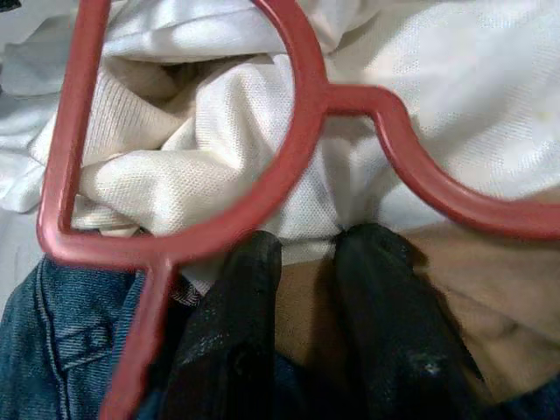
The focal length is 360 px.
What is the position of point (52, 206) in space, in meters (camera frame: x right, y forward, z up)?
(-0.056, 0.086, 0.001)

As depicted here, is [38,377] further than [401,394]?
Yes

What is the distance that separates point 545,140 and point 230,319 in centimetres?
7.5

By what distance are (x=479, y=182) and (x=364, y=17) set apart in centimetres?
5.1

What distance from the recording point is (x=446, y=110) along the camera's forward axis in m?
0.083

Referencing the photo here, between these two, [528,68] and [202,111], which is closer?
[528,68]

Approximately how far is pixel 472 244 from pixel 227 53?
0.269ft

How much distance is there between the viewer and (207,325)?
6.5 centimetres

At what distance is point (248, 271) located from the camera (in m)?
0.077

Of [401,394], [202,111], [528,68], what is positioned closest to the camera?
[401,394]

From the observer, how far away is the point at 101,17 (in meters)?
0.093

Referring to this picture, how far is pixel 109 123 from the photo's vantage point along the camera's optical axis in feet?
0.319

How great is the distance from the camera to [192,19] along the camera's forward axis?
0.099 metres

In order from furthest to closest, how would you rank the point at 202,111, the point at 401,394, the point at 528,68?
the point at 202,111, the point at 528,68, the point at 401,394

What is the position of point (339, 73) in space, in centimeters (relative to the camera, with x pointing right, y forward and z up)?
(1.5, 9.3, 3.6)

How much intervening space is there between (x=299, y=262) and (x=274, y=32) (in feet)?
0.206

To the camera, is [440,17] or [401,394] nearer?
[401,394]

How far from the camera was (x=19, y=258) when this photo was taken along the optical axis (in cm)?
15.8

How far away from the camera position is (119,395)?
7.6cm

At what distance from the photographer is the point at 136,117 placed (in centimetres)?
10.1

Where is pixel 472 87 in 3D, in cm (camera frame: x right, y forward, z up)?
(4.4, 8.2, 2.8)

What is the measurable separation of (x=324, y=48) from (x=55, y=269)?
0.111 meters

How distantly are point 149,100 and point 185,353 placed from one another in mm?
84
